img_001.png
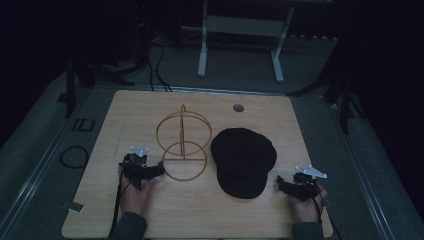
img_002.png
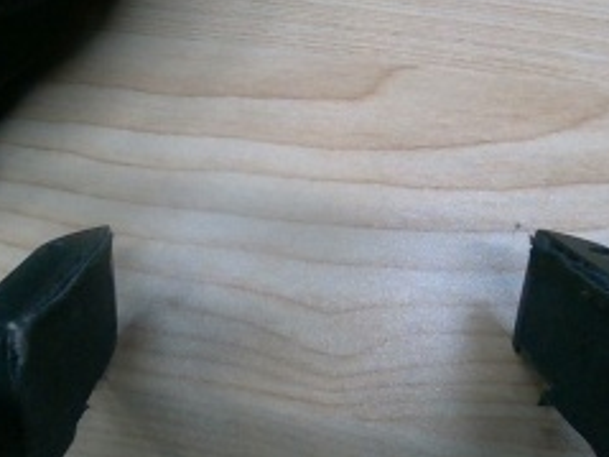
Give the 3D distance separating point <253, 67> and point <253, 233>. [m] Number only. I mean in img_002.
0.048
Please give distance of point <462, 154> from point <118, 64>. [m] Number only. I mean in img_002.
0.088
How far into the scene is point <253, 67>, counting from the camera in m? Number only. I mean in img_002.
0.142
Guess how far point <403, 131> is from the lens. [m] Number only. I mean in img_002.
0.134
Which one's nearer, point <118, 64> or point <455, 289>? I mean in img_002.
point <455, 289>
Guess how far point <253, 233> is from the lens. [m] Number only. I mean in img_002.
0.118
